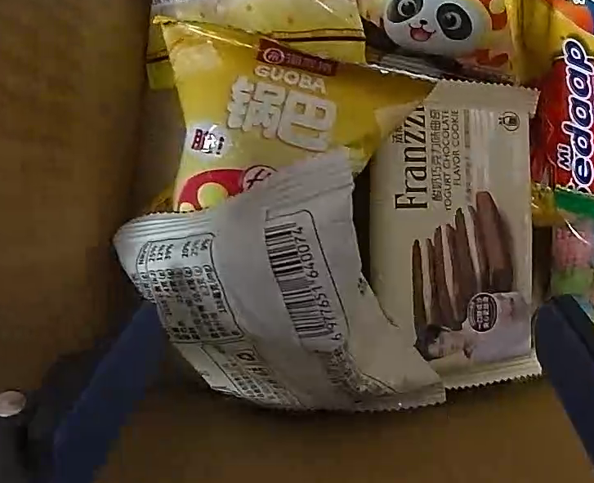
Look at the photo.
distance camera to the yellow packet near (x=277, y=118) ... 140 mm
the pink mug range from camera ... can't see any pink mug
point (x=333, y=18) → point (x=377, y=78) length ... 23 mm
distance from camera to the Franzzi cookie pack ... 164 mm
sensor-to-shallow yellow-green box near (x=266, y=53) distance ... shallow yellow-green box not found
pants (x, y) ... not in view
